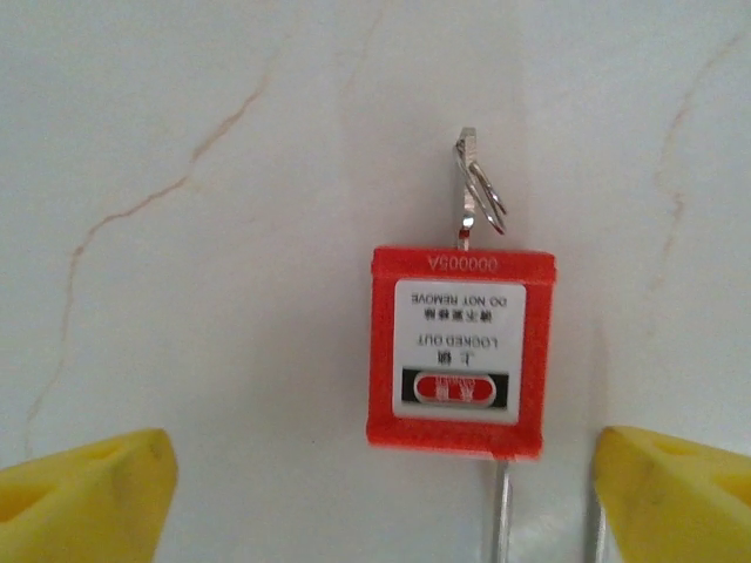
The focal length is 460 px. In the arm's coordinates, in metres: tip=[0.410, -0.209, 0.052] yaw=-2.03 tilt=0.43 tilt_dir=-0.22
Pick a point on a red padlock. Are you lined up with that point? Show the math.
Red padlock: at (460, 364)
Going straight down, the gripper lands at: (387, 437)
Error right in the image ≈ 0.015 m
Error up in the image ≈ 0.016 m
Image right, in the arm's axes = (cos(yaw), sin(yaw)) = (cos(-2.03), sin(-2.03)) = (-0.443, -0.896)
Image up, in the arm's axes = (-sin(yaw), cos(yaw)) = (0.896, -0.443)
Move = error right * image right + error up * image up = 0.015 * (-0.443, -0.896) + 0.016 * (0.896, -0.443) = (0.008, -0.021) m
New position = tip + move = (0.410, -0.209) + (0.008, -0.021) = (0.418, -0.230) m
Distance to move = sqrt(0.008^2 + (-0.021)^2) = 0.022 m
Lined up (within 0.02 m)? 0.022 >= 0.02, so no
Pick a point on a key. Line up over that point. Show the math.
Key: at (467, 217)
Going straight down, the gripper lands at: (387, 437)
Error right in the image ≈ 0.018 m
Error up in the image ≈ 0.049 m
Image right, in the arm's axes = (cos(yaw), sin(yaw)) = (cos(-2.03), sin(-2.03)) = (-0.443, -0.896)
Image up, in the arm's axes = (-sin(yaw), cos(yaw)) = (0.896, -0.443)
Move = error right * image right + error up * image up = 0.018 * (-0.443, -0.896) + 0.049 * (0.896, -0.443) = (0.036, -0.038) m
New position = tip + move = (0.410, -0.209) + (0.036, -0.038) = (0.446, -0.247) m
Distance to move = sqrt(0.036^2 + (-0.038)^2) = 0.052 m
Lined up before moving (within 0.02 m)? 0.052 >= 0.02, so no
